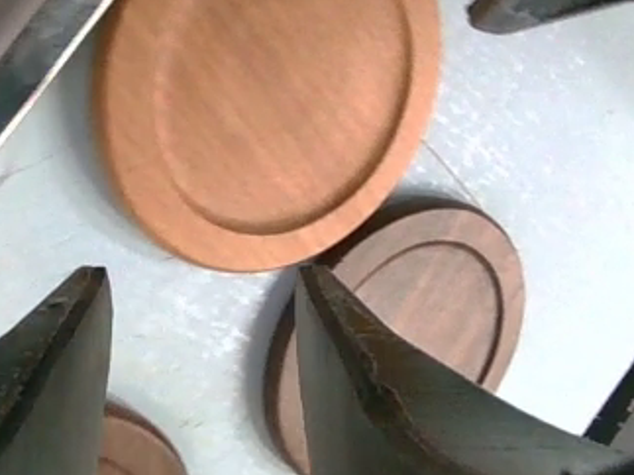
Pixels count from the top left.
The surface at (93, 287) and the surface at (134, 393) are 8.3cm apart.
Between the surface at (93, 287) and the surface at (564, 48), the object deeper in the scene is the surface at (564, 48).
As for the surface at (134, 393) and the surface at (607, 177), the farther away is the surface at (607, 177).
The distance between the camera and the surface at (252, 244) comes out to 19.7cm.
The surface at (415, 460) has a depth from the camera of 6.9cm.
As far as I can tell, the surface at (356, 474) is 8.6cm from the camera.
